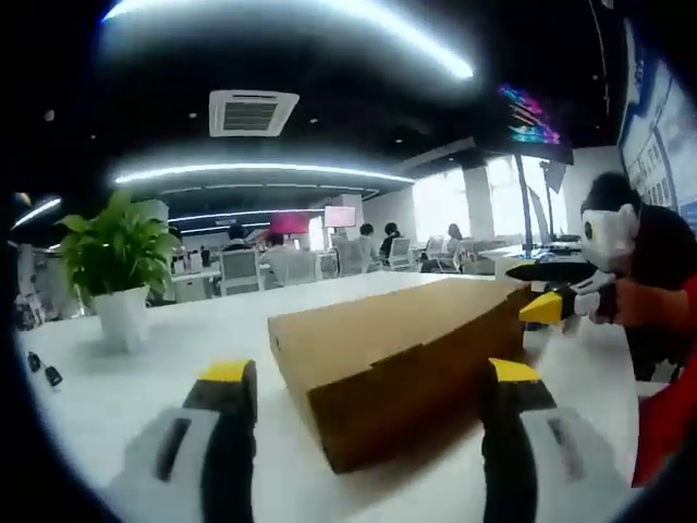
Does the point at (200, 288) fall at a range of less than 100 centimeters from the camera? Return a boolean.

false

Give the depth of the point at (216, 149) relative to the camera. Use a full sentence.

Looking through the camera, the point at (216, 149) is about 245 centimeters away.

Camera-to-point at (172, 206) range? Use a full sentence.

The distance between the lens and the point at (172, 206) is 386 centimeters.

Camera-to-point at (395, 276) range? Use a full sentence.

The point at (395, 276) appears at a camera distance of 112 centimeters.

